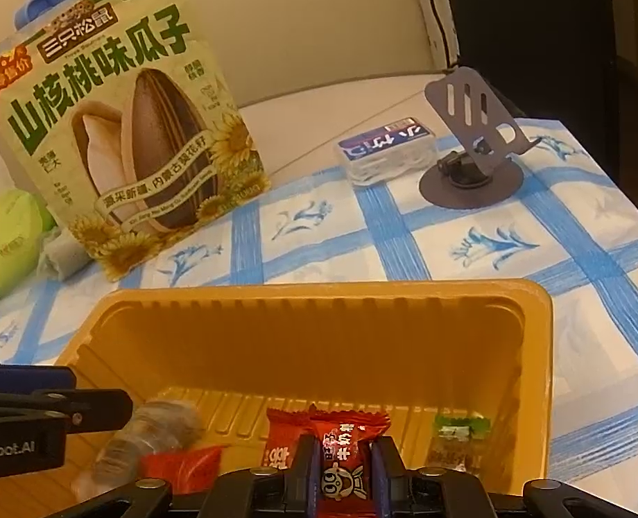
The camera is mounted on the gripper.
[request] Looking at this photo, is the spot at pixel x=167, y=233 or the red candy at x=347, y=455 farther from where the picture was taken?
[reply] the spot at pixel x=167, y=233
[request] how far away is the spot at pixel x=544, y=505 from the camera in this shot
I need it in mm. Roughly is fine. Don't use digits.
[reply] seventy-three millimetres
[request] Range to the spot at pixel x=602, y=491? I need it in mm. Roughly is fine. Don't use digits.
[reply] one hundred eighty-nine millimetres
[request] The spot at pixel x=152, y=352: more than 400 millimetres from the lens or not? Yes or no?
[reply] no
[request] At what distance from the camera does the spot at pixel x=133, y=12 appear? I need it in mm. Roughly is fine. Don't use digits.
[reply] three hundred seventy-six millimetres
